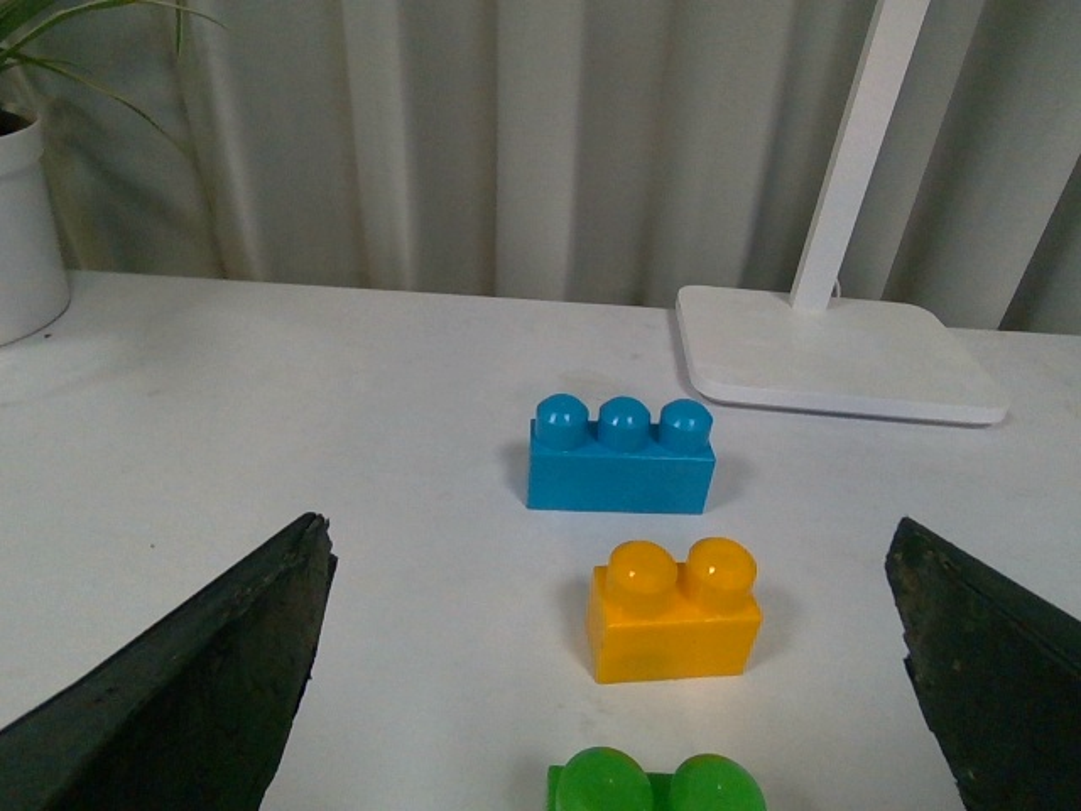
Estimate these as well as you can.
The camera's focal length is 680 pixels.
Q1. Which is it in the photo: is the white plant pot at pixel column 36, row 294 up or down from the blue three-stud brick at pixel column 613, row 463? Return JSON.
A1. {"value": "up"}

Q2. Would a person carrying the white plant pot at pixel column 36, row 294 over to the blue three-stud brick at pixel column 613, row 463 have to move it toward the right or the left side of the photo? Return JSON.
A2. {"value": "right"}

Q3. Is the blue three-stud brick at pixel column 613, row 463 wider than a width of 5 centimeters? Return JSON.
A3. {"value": true}

